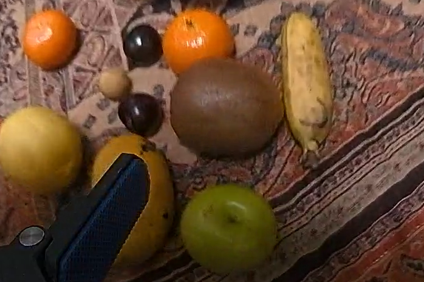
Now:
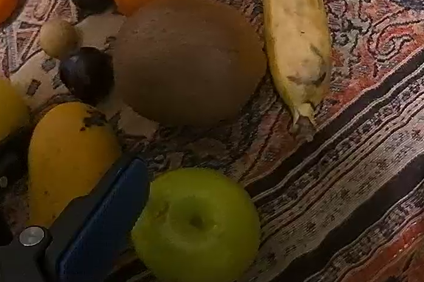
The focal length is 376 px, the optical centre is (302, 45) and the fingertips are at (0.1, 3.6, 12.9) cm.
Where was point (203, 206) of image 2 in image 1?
[236, 210]
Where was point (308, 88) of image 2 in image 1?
[314, 129]
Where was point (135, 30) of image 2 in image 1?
[186, 84]
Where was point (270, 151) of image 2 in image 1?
[285, 176]
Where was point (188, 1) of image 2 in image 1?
[224, 62]
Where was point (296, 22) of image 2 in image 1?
[307, 80]
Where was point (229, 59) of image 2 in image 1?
[257, 107]
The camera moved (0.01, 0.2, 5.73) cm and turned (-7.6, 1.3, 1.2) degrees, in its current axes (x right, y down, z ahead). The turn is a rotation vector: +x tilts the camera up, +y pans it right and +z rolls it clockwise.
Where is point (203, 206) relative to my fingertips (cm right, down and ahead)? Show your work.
In image 1: (236, 210)
Lens distortion: significant, but it mostly cancels in the depth
With the camera's turn undone = (236, 210) rotated by (7.6, -1.3, -1.2) degrees = (233, 155)
Parallax in y = 155 − 206 = -51 px
Pixels from centre = 155 − 45 = 110 px
Depth = (focal length × move down − pixels from centre × move ahead) ÷ parallax = (376 × 0.2 − 110 × 5.73) ÷ (-51) = (75.2 − 630.3) ÷ (-51) = -555.1 ÷ (-51) = 10.9 cm
Right of the camera ≈ -3.2 cm
Down from the camera ≈ 5.1 cm
Offset = (right, down, depth) − fingertips = (-3.2, 5.1, 10.9) − (0.1, 3.6, 12.9) = (-3.3, 1.5, -2.0) cm
Would the fingertips close on that exact spot? maybe
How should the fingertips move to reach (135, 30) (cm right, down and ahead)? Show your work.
In image 1: (186, 84)
Lens distortion: too large to triangulate
Depth ≈ 13.8 cm
Right of the camera ≈ -6.6 cm
Down from the camera ≈ -0.6 cm
Offset = (right, down, depth) − fingertips = (-6.6, -0.6, 13.8) − (0.1, 3.6, 12.9) = (-6.7, -4.2, 0.9) cm
Would the fingertips close on that exact spot? no
